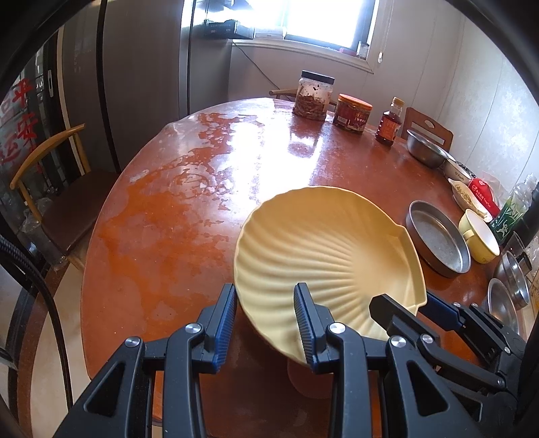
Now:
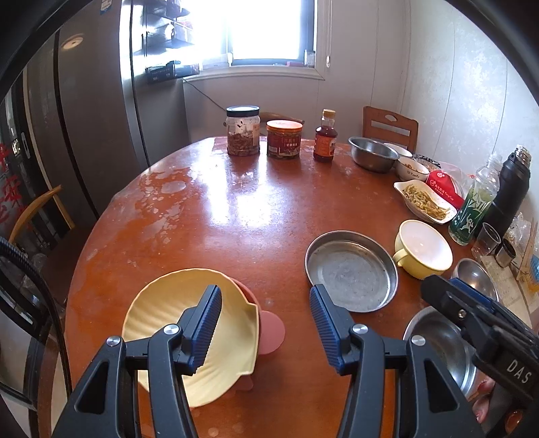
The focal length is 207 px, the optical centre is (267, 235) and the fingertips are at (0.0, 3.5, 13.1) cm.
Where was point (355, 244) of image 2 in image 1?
[434, 218]
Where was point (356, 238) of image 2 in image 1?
[435, 213]
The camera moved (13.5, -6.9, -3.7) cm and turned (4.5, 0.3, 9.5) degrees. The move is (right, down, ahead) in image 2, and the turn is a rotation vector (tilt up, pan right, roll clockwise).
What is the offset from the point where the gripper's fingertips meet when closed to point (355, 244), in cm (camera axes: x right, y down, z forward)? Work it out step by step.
Match in image 1: (434, 218)
Lens distortion: too large to triangulate
Depth by eye ≈ 31.1 cm
Right of the camera ≈ 14.1 cm
Down from the camera ≈ 1.5 cm
Offset = (right, down, depth) - fingertips = (14.1, 1.5, 31.1) - (0.0, 3.5, 13.1) = (14.1, -2.0, 18.0) cm
Is that point where the fingertips would close? no
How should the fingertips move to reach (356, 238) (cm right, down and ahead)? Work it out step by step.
Match in image 1: (435, 213)
Lens distortion: too large to triangulate
Depth by eye ≈ 30.8 cm
Right of the camera ≈ 14.2 cm
Down from the camera ≈ 0.5 cm
Offset = (right, down, depth) - fingertips = (14.2, 0.5, 30.8) - (0.0, 3.5, 13.1) = (14.2, -3.0, 17.7) cm
Is that point where the fingertips would close? no
